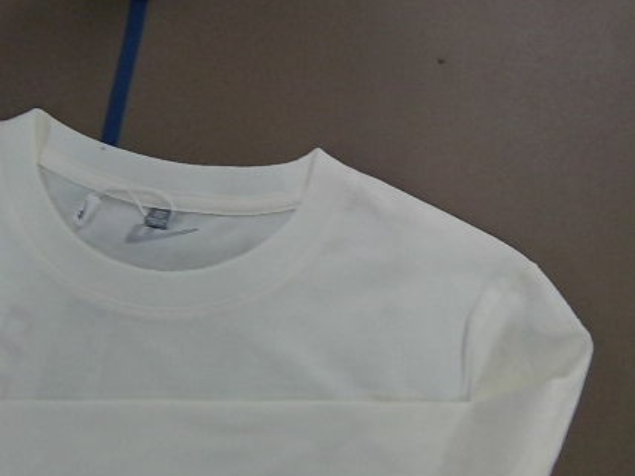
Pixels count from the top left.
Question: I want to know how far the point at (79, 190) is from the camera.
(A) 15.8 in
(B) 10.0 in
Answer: (A) 15.8 in

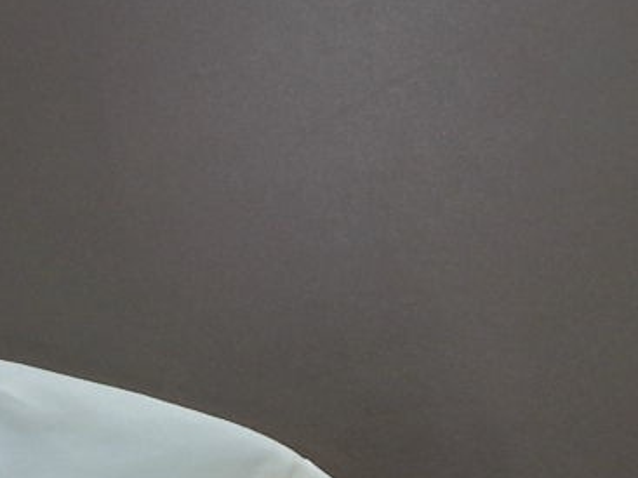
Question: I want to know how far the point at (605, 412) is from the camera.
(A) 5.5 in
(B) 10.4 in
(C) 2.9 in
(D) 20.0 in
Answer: (B) 10.4 in

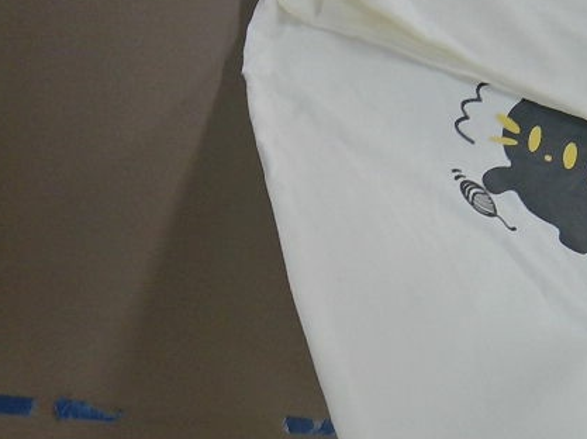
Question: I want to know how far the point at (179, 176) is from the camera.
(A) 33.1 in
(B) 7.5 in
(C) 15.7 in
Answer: (C) 15.7 in

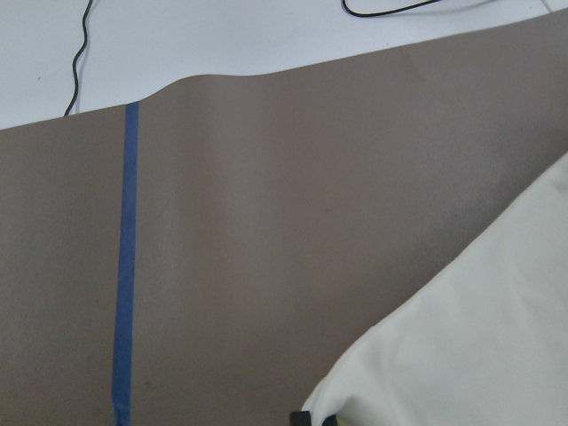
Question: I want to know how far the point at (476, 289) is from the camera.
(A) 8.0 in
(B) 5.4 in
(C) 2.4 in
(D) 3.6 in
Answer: (A) 8.0 in

